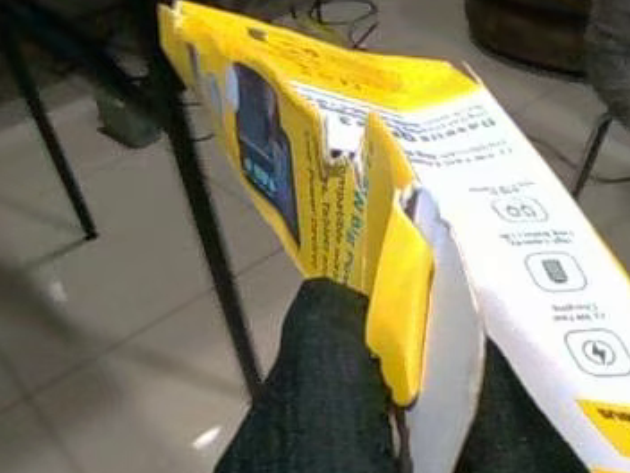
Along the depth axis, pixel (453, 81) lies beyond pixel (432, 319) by 11.8 centimeters.
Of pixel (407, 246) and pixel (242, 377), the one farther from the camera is pixel (242, 377).
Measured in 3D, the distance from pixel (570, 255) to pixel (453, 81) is 6.7 centimeters.
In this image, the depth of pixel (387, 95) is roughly 17.4 centimeters.
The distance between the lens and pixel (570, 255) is 13.9 centimeters.
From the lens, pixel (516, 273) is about 13.1 centimeters away.
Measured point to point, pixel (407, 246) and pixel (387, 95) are 10.6 centimeters apart.
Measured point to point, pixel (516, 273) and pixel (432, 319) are 6.6 centimeters apart.
